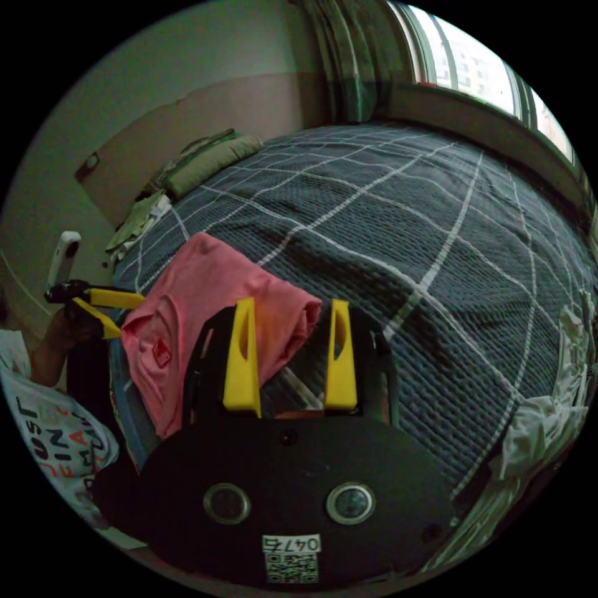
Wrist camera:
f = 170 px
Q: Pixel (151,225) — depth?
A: 0.493 metres
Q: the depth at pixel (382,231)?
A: 0.240 metres
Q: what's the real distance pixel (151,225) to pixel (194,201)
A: 0.204 metres
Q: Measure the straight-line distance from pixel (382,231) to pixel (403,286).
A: 0.114 metres
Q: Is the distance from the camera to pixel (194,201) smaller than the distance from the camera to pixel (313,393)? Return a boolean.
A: False
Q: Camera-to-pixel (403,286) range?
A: 0.173 metres
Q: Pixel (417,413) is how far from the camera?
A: 0.124 metres
